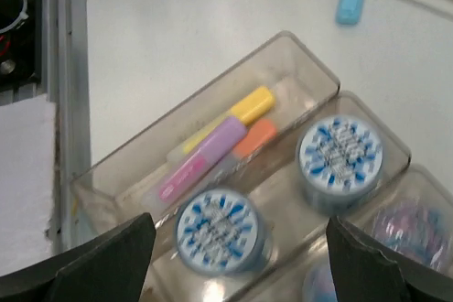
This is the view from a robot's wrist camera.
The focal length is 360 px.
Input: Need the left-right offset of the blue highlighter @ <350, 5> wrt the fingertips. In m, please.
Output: Just about 0.100m to the right.
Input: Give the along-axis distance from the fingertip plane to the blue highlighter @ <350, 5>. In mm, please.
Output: It's 281mm.
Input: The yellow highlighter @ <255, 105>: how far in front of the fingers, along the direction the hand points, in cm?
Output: 18.7cm along the approach axis.
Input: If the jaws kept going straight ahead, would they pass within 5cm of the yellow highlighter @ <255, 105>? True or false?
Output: False.
